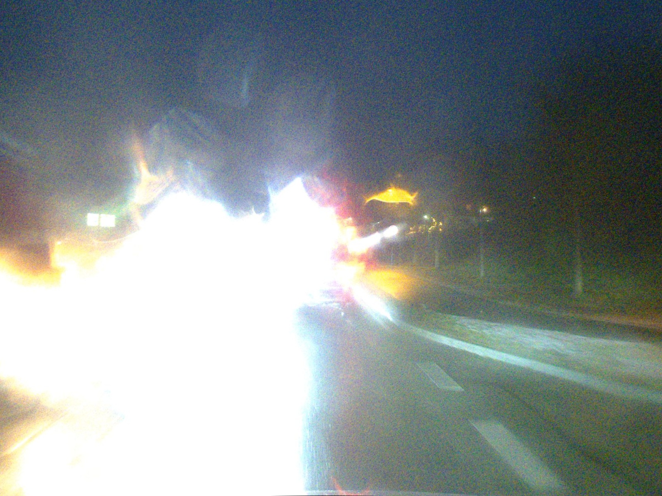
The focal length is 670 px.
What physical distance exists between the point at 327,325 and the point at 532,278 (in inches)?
654

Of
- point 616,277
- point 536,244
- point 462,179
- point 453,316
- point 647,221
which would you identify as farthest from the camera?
point 536,244

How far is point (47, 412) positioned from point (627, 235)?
23.1m

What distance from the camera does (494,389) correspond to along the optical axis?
7.30m

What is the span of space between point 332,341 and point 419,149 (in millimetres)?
32879

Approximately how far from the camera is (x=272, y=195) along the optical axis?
507 inches

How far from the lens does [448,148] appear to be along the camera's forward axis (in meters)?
42.1

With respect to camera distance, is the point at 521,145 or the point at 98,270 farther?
the point at 521,145

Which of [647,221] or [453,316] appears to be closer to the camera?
[453,316]

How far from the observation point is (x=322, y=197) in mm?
12936

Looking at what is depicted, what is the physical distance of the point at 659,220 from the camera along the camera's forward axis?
2443 cm

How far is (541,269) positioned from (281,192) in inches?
729

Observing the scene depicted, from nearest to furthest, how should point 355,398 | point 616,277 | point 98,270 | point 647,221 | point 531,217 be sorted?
1. point 355,398
2. point 98,270
3. point 616,277
4. point 647,221
5. point 531,217

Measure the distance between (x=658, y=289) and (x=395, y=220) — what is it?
26628 mm

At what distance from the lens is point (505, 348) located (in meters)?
9.60

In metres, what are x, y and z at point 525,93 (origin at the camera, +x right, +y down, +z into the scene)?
(5.62, -4.26, 19.36)

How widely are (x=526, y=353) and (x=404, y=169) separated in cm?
3609

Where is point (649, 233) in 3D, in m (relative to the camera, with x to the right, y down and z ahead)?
(11.20, -0.50, 23.59)

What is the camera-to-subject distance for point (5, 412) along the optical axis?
6129mm

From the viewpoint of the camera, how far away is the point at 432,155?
41588mm

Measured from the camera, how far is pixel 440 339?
11.1 meters

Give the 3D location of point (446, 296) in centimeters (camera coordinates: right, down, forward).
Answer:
(335, 133, 1947)

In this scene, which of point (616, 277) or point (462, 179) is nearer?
point (616, 277)
